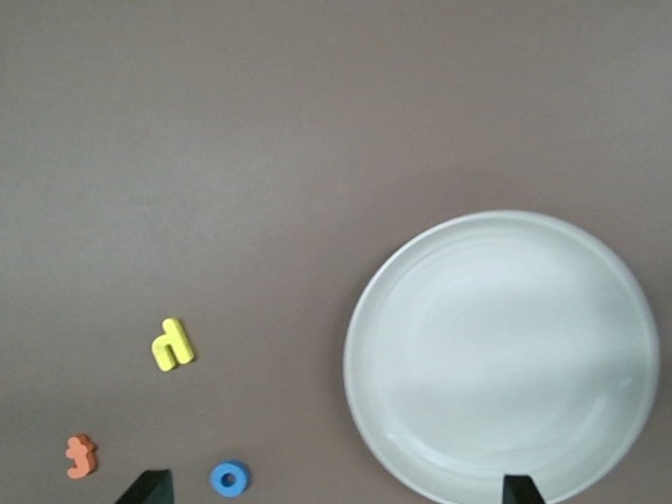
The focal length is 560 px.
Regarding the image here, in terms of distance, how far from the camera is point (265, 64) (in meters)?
0.387

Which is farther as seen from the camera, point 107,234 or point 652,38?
point 107,234

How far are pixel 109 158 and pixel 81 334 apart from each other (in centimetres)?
12.8

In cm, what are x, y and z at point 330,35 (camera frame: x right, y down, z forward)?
(-0.3, -14.3, 38.0)

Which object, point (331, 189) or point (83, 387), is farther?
point (83, 387)

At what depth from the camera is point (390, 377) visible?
0.376 metres

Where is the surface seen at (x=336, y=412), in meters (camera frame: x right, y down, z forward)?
(0.000, 0.113, 0.390)

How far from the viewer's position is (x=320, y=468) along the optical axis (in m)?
0.394

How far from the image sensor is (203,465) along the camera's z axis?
1.332 ft

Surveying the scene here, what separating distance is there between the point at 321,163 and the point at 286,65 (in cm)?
6.9

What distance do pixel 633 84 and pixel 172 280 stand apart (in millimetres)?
337

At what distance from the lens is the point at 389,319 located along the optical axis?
374 millimetres

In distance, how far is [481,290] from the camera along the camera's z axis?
367mm

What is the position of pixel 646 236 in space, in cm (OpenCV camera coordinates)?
(20.6, -1.1, 35.6)

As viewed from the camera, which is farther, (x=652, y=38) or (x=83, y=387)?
(x=83, y=387)

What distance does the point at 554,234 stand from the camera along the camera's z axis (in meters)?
0.344

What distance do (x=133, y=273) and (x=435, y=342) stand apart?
0.713 ft

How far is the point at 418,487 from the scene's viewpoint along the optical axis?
0.364 metres

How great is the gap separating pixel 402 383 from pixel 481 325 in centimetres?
6.7

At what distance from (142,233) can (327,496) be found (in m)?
0.229

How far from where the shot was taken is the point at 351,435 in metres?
0.390
